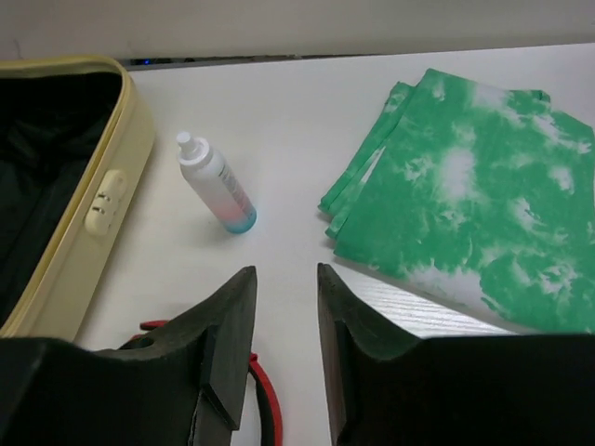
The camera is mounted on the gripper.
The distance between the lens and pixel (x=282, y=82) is 56.3 centimeters.
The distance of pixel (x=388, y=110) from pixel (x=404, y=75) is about 9.6 centimeters.
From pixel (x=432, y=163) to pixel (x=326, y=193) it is 12.3 centimeters.
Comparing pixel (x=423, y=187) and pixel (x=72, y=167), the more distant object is pixel (x=72, y=167).
